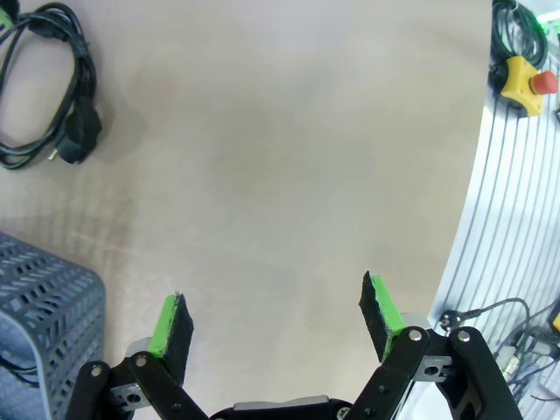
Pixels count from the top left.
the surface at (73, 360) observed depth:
7.0 inches
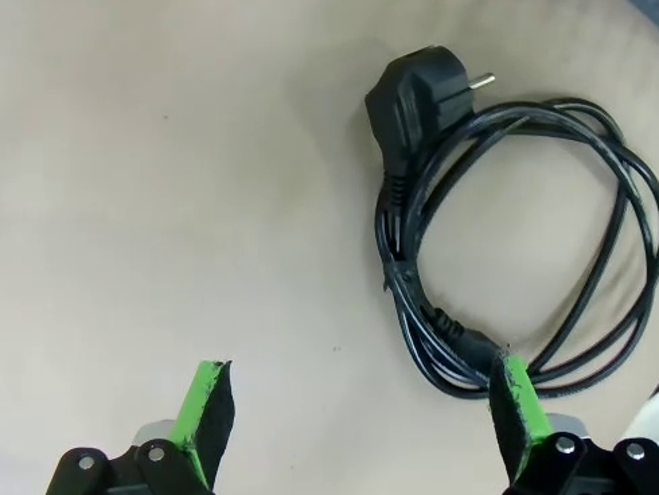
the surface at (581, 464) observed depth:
3.4 inches
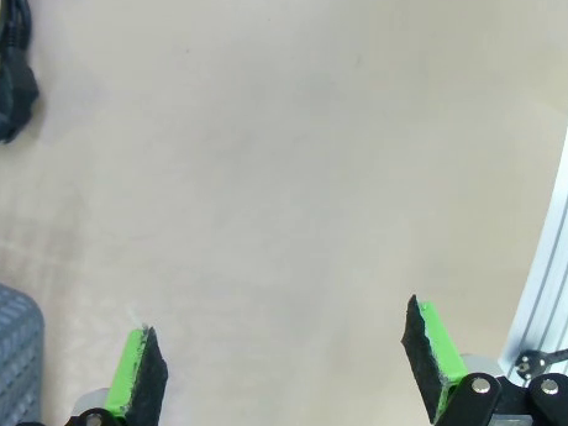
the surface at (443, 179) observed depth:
10.4 inches
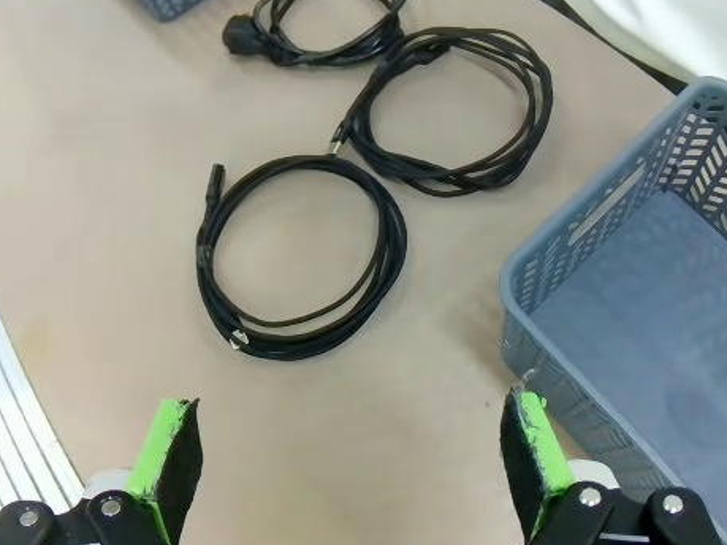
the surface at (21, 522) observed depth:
3.1 inches
